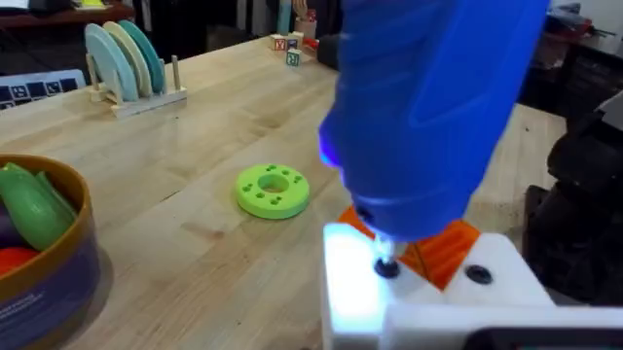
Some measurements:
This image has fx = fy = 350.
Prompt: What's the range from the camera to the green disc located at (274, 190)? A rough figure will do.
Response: about 444 millimetres

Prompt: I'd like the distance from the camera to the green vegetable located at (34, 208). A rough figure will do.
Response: about 257 millimetres

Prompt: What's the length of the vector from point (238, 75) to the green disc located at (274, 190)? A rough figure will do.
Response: about 385 millimetres

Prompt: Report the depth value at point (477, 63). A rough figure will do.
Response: about 92 millimetres

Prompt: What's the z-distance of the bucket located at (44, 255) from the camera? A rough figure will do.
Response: about 208 millimetres

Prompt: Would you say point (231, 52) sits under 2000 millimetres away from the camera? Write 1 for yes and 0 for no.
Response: 1

